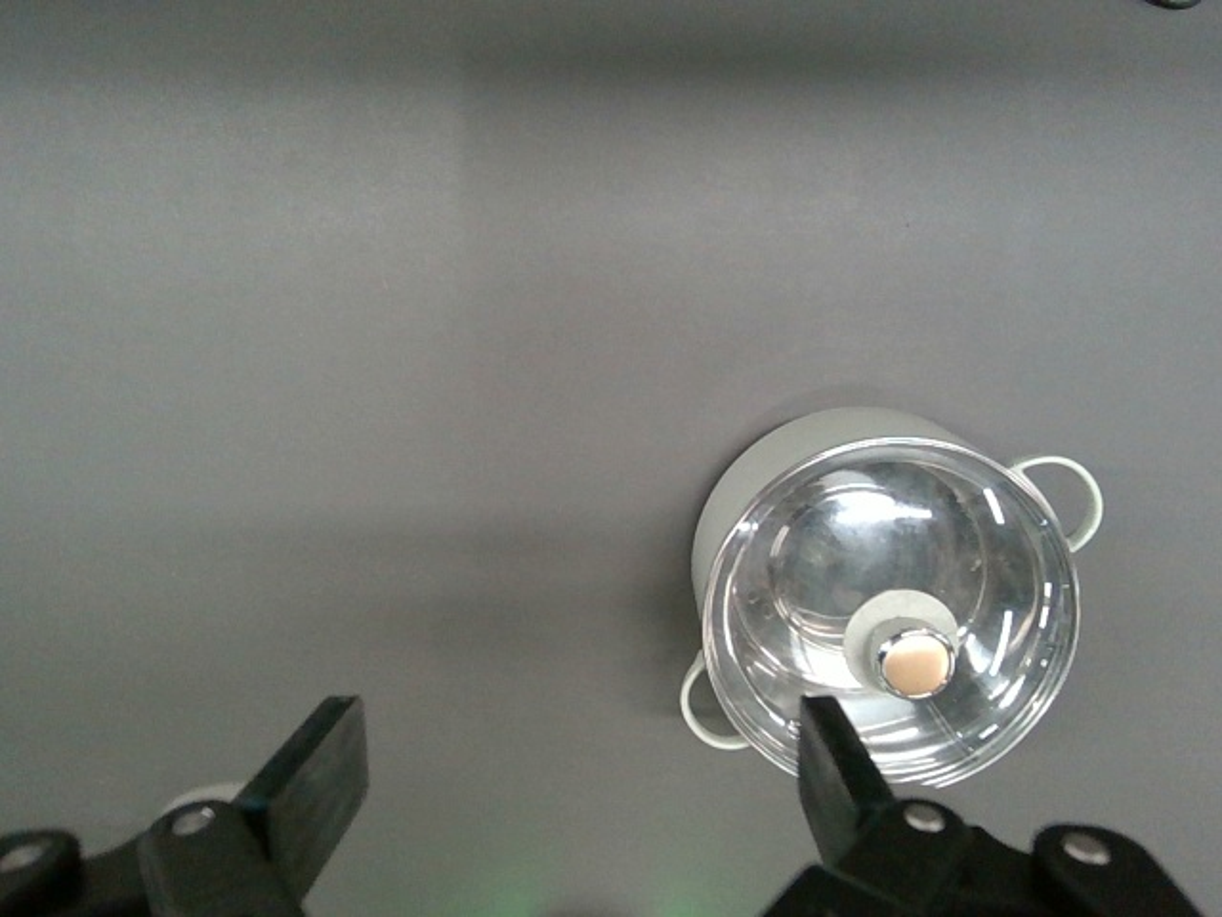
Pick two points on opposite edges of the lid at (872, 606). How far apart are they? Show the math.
Real size ≈ 23.8 cm
Edges: (708, 591), (1075, 625)
Apparent size = √((1075 − 708)² + (625 − 591)²) = 369 px
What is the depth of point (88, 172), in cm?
58.2
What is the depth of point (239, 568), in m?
0.641
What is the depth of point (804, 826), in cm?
65.9
